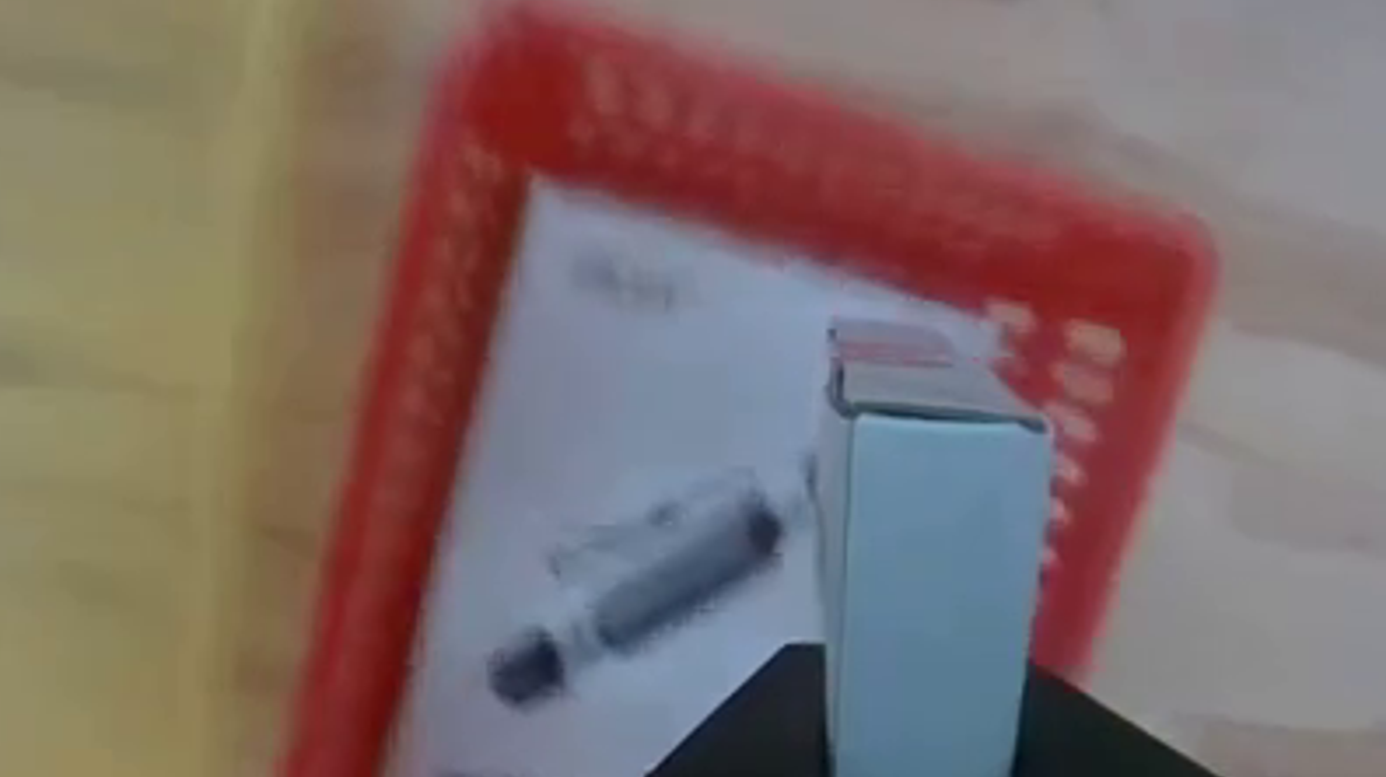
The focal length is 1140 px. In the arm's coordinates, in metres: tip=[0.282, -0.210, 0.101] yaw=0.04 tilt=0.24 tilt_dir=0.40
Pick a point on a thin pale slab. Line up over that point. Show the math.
Thin pale slab: pixel (929, 610)
Where the gripper would land: (748, 476)
Gap right in the picture: about -0.006 m (as if seen from straight overhead; perspective puts the point's pixel right of the landing spot)
Gap up in the picture: about 0.017 m (as if seen from straight overhead; perspective puts the point's pixel below the landing spot)
Picture right, in the arm's axes = (cos(yaw), sin(yaw)) = (cos(0.04), sin(0.04)) = (0.999, 0.040)
Picture up, in the arm's axes = (-sin(yaw), cos(yaw)) = (-0.040, 0.999)
Move = gap right * picture right + gap up * picture up = -0.006 * (0.999, 0.040) + 0.017 * (-0.040, 0.999) = (-0.007, 0.017) m
Target = tip + move = (0.282, -0.210) + (-0.007, 0.017) = (0.275, -0.193) m
Length of the move = sqrt((-0.007)^2 + 0.017^2) = 0.018 m
Lined up to begin with (within 0.02 m)? 0.018 < 0.02, so yes
